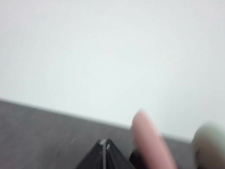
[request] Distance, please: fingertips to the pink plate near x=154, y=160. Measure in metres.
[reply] 0.193
